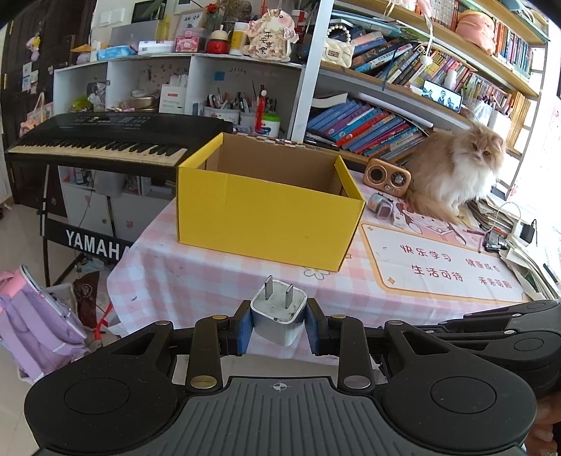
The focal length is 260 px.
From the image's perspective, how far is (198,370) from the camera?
6.4 centimetres

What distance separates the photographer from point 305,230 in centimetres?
34.2

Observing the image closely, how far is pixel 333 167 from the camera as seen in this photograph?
0.50 m

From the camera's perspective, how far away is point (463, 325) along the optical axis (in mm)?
156

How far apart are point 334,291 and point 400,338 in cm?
27.9

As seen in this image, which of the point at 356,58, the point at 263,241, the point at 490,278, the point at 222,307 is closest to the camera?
the point at 263,241

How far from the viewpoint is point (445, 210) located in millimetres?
691

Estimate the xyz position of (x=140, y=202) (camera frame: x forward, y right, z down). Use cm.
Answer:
(107.3, -64.9, -18.6)

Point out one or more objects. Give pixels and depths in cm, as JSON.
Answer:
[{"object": "open yellow cardboard box", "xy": [270, 214], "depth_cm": 33.0}, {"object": "white plug adapter", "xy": [278, 315], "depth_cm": 13.3}, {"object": "small radio", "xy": [387, 175], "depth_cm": 70.5}, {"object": "keyboard", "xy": [105, 140], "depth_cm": 64.8}, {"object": "pink checked cloth", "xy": [210, 276], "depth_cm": 35.9}, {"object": "fluffy cat", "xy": [455, 175], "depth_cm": 63.3}]

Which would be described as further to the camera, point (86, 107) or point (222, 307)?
point (86, 107)

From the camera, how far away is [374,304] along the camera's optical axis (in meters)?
0.36

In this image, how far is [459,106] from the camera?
0.68 metres

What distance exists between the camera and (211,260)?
0.35m

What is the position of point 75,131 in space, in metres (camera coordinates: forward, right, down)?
(0.648, -0.727, -0.392)

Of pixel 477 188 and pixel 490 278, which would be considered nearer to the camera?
pixel 490 278

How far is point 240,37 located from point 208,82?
305 millimetres

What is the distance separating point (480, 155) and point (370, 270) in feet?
1.74

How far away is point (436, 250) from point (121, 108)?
123.9 centimetres
